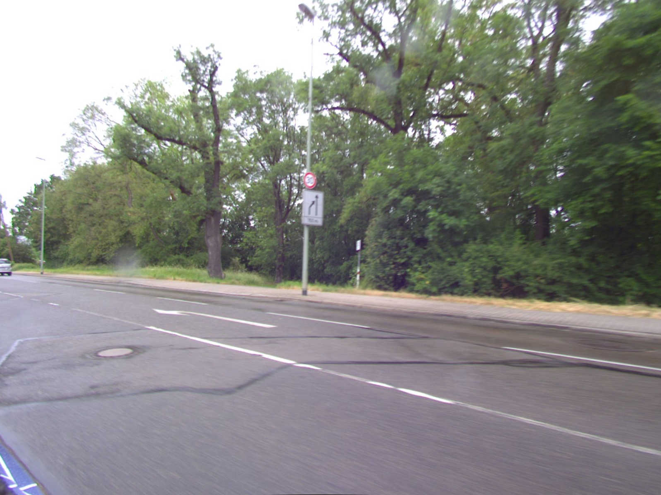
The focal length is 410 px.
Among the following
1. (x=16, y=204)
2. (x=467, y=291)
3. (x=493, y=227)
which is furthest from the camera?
(x=16, y=204)

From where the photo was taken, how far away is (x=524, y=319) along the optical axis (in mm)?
9817

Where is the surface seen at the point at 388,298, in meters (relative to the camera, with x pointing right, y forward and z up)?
(1.97, 14.08, -1.67)

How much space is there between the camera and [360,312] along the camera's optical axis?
1113cm

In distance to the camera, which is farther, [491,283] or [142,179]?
[142,179]

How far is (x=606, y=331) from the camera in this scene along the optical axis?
865cm

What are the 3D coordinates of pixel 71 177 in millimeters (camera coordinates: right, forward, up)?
(-24848, 39005, 6551)

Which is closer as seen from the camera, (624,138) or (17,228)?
(624,138)

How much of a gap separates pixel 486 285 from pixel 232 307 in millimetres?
8486

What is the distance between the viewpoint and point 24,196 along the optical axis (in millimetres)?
61597

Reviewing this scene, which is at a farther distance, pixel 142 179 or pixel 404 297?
pixel 142 179

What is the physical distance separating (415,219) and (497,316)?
22.3ft

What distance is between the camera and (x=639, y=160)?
10492 millimetres

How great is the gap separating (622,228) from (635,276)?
1776mm

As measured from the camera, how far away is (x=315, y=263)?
52786 millimetres

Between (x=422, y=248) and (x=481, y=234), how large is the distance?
2.22 m

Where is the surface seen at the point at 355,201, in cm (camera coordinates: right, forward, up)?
(172, 2823, 303)

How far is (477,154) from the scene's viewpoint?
16.9 meters

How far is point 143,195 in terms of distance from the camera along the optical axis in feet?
139

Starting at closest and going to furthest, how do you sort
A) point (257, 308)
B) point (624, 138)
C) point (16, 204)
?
point (257, 308) < point (624, 138) < point (16, 204)

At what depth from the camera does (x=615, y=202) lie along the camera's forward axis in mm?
11581

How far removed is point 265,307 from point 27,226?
60.8 m

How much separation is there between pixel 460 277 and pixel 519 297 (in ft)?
7.58
